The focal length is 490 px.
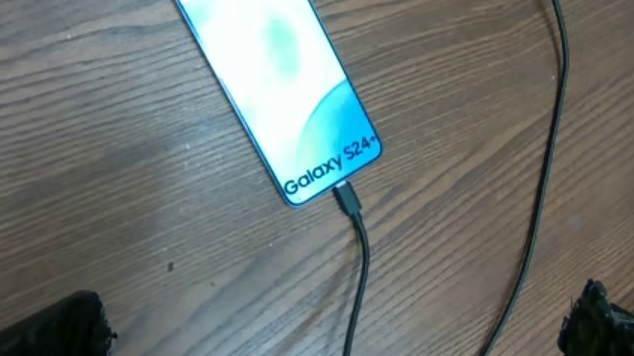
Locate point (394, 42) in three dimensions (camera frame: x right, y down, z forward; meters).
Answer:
(0.054, -0.094, 0.332)

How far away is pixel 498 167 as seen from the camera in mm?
367

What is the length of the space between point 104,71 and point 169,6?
0.05m

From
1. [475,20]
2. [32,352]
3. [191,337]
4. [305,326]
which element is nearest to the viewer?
[32,352]

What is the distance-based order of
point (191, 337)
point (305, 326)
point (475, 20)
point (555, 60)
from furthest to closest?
point (555, 60) → point (475, 20) → point (305, 326) → point (191, 337)

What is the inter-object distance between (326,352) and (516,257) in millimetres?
164

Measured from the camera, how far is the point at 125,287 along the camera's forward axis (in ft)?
0.95

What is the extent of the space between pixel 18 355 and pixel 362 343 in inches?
11.34

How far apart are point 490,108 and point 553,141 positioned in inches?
2.56

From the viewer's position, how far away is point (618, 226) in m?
0.41

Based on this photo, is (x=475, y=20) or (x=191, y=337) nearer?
(x=191, y=337)

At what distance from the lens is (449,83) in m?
0.35

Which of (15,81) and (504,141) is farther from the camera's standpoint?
(504,141)

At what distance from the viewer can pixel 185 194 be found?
29.7 cm

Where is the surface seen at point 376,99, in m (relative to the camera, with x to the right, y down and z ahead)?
(0.041, -0.054, 0.331)

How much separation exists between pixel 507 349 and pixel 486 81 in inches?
8.21

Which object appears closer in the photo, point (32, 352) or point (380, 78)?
point (32, 352)

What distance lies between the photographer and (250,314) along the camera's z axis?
1.033 ft

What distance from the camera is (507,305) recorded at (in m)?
0.38

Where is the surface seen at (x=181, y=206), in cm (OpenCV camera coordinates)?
(-8.0, 1.7, 29.7)

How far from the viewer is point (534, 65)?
1.218 ft

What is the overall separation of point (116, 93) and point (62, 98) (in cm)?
2.7

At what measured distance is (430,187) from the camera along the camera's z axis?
13.74 inches
